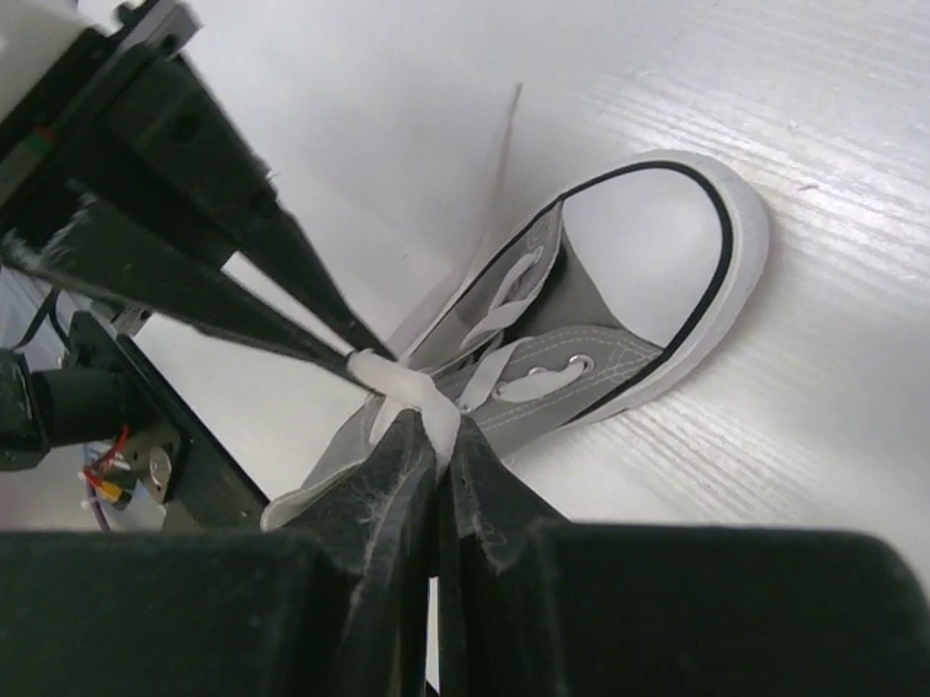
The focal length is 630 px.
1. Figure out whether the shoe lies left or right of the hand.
right
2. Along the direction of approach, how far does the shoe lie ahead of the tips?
7.6 cm
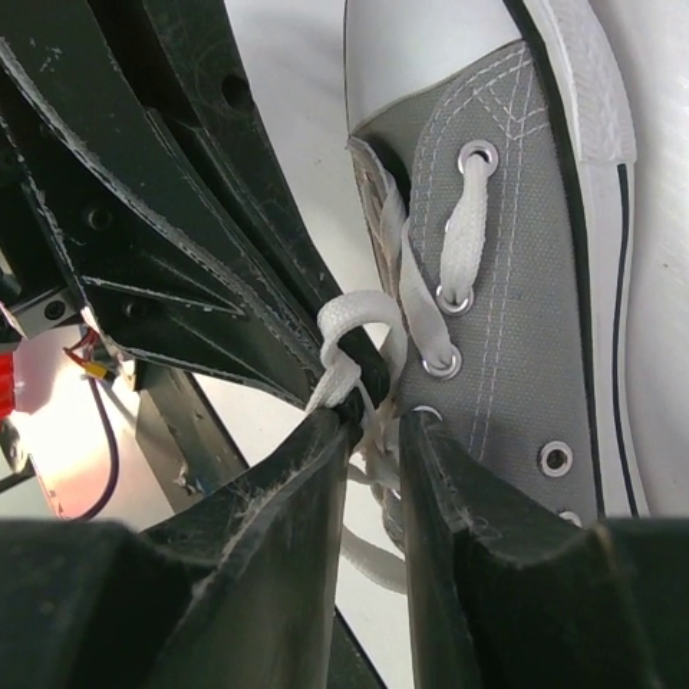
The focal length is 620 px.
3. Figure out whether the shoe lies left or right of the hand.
right
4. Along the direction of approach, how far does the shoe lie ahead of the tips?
5.7 cm
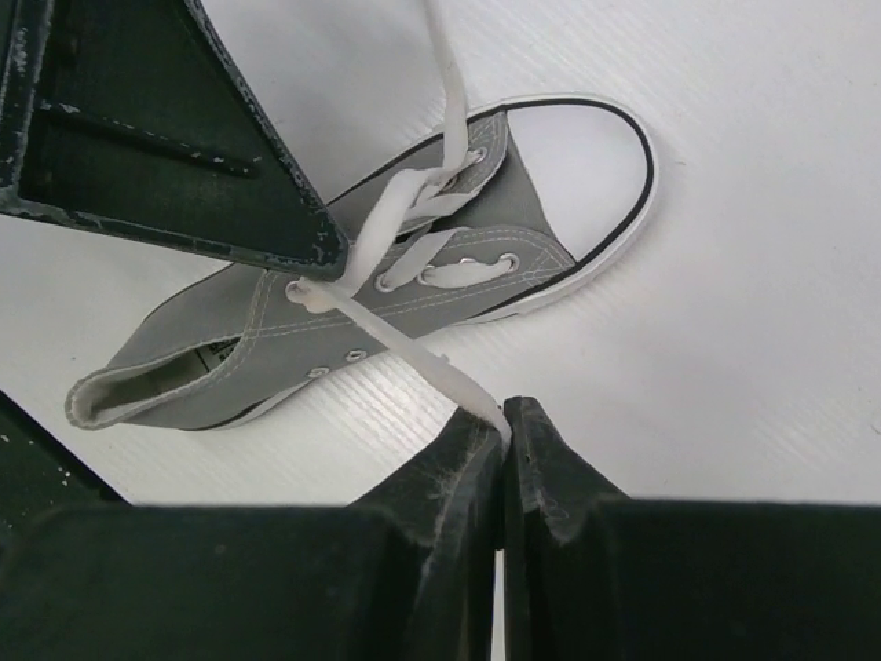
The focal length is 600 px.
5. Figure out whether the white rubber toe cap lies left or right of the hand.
right
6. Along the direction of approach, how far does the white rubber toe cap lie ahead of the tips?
12.7 cm
